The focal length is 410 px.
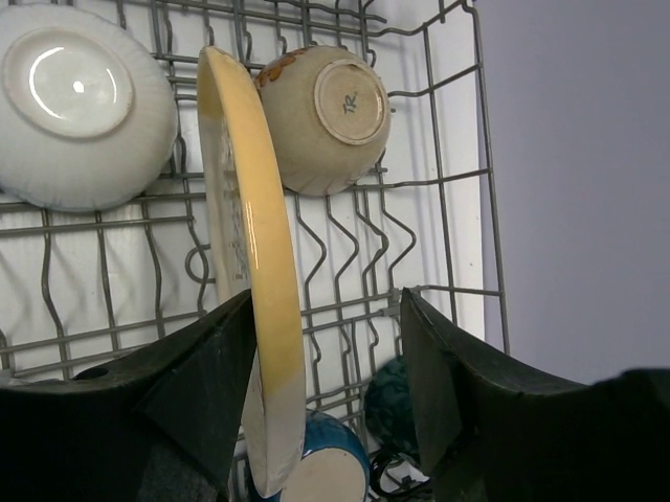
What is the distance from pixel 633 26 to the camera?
320mm

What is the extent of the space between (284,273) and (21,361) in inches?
9.20

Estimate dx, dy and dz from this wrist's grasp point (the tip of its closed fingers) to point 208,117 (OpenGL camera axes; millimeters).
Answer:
(-66, 88, -68)

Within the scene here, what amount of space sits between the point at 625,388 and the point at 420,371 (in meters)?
0.075

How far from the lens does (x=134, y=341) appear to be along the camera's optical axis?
0.282m

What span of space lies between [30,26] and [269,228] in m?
0.190

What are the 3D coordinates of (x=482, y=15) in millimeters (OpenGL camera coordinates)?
(152, 256, -446)

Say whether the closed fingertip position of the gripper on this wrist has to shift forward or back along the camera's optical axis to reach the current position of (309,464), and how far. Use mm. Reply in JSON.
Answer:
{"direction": "forward", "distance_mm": 117}

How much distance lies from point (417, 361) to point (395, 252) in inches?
11.22

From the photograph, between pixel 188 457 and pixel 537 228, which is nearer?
pixel 188 457

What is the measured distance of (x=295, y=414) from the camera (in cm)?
12.7

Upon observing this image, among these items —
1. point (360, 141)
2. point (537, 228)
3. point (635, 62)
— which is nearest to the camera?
point (360, 141)

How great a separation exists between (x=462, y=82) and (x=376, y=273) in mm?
236

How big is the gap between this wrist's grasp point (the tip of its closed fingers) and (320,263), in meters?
0.203

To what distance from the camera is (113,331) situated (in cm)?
27.4

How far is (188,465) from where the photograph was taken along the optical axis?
0.084m

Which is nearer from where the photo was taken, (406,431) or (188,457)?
(188,457)

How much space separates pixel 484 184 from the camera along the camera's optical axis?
1.485ft

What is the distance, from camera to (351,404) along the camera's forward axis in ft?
1.190

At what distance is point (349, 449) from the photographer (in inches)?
11.04

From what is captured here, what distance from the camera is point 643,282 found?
12.60 inches

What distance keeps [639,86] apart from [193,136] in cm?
34.6

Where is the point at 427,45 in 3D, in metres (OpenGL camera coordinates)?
(0.080, 0.192, -0.386)

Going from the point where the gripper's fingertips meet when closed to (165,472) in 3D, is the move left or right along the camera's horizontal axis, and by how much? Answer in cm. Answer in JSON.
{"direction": "left", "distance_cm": 2.7}

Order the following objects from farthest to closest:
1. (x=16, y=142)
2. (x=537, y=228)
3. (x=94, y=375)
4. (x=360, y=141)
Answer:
(x=537, y=228) > (x=360, y=141) > (x=16, y=142) > (x=94, y=375)

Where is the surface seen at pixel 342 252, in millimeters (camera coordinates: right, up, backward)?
(0, -3, -365)
